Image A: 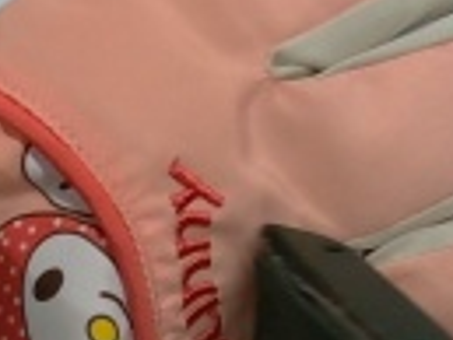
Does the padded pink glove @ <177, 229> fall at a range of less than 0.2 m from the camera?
Yes
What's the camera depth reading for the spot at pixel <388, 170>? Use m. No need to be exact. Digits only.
0.11
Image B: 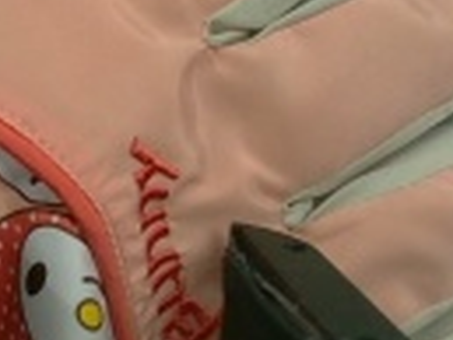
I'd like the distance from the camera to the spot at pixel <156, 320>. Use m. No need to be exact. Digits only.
0.10
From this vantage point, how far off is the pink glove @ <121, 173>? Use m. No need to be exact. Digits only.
0.10
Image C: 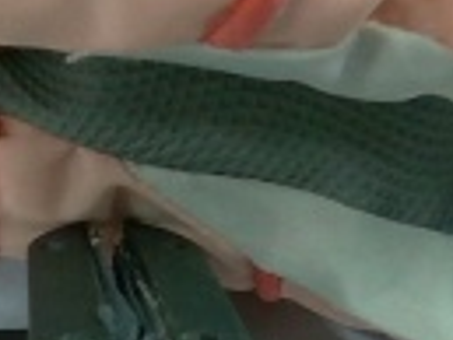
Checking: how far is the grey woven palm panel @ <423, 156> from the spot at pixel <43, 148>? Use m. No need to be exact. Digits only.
0.04
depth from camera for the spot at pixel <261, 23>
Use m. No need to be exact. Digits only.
0.08
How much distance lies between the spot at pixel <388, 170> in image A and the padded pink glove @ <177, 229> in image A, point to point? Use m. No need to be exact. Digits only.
0.03
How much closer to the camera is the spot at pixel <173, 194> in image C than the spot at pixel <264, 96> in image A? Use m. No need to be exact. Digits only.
0.02
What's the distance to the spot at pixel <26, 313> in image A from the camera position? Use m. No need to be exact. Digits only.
0.09
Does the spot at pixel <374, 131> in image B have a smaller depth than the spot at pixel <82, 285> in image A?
No
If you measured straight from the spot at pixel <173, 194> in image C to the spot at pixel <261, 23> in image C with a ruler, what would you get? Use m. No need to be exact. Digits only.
0.02
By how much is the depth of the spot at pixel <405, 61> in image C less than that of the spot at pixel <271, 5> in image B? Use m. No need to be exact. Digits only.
0.03
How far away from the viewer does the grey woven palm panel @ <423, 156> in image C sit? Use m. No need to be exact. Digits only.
0.08
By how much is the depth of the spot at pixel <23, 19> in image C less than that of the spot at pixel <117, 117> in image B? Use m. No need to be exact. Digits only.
0.04
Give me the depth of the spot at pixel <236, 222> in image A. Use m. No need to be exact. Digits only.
0.10
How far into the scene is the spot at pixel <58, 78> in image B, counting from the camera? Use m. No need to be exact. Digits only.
0.11
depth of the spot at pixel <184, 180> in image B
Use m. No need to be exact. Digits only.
0.10
